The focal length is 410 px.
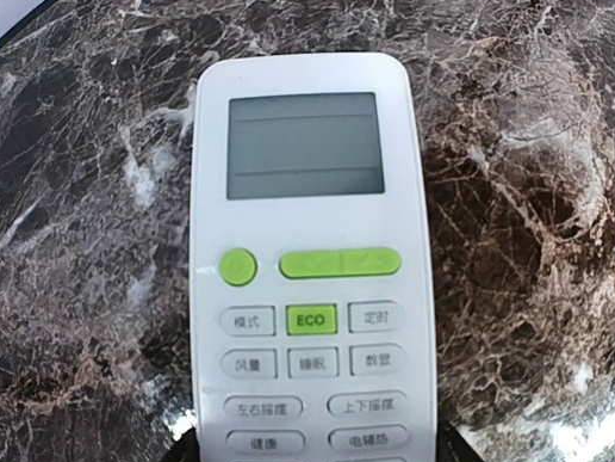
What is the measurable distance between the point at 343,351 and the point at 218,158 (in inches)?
2.08

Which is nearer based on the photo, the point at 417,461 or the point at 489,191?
the point at 417,461

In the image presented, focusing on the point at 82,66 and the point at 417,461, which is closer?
the point at 417,461

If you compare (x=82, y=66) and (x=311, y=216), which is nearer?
(x=311, y=216)

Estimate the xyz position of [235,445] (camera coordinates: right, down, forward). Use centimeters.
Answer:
(-1.6, 4.8, 8.2)

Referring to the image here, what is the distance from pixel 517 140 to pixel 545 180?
1.5cm

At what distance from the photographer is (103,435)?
0.322ft

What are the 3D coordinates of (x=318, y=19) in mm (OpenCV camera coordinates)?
(4, -68, 120)

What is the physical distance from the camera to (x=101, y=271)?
107mm

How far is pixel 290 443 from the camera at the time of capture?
82 millimetres

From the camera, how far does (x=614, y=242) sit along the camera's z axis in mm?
104

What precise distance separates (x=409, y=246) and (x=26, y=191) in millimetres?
118

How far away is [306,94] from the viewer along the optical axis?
9.8cm

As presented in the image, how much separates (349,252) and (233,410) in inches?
1.72

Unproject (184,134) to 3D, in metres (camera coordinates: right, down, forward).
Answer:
(-0.036, -0.028, 0.113)

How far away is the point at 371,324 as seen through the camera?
8.7cm

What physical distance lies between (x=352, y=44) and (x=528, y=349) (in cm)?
10.4

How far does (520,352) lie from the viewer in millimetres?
99

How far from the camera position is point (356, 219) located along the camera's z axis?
92 mm

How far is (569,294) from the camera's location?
4.00 inches

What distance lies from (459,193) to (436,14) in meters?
0.063
